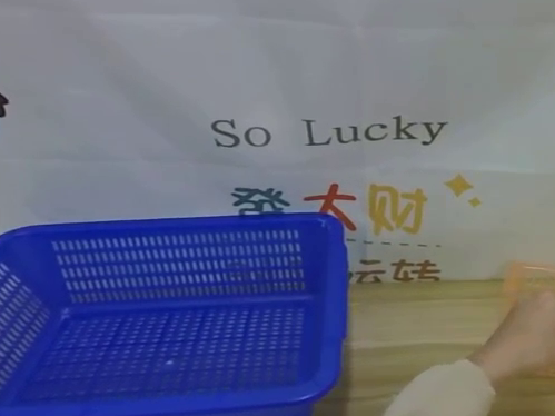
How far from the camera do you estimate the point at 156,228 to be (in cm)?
65.9

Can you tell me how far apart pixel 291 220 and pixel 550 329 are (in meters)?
0.315

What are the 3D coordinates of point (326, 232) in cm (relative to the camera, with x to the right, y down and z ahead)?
(4.9, 2.7, 58.6)

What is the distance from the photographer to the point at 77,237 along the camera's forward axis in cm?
66.7

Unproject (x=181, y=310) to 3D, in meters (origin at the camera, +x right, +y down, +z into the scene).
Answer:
(-0.100, 0.124, 0.665)

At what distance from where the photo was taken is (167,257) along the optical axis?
0.670 m

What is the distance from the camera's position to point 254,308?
2.117 ft

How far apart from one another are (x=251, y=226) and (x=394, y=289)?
0.179m

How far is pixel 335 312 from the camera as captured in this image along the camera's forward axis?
1.579 ft

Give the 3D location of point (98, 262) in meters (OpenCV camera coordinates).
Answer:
(-0.182, 0.067, 0.678)

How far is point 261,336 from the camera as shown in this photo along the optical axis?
61.0cm

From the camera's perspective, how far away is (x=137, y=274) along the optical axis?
68.3cm

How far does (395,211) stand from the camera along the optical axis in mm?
599

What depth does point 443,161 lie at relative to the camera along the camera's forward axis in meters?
0.546
